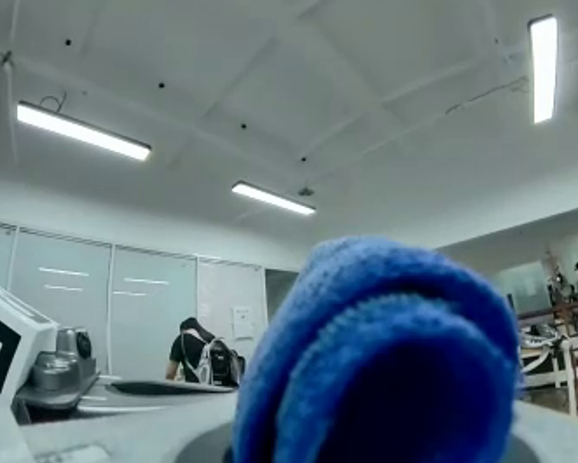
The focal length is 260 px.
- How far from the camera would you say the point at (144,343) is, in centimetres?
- 277.5 centimetres
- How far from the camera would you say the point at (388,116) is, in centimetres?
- 294.1 centimetres
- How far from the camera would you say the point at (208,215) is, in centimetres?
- 387.1 centimetres
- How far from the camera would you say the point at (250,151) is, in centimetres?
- 350.8 centimetres
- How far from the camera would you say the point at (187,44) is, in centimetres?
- 218.3 centimetres
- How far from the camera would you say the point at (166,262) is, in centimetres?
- 326.2 centimetres
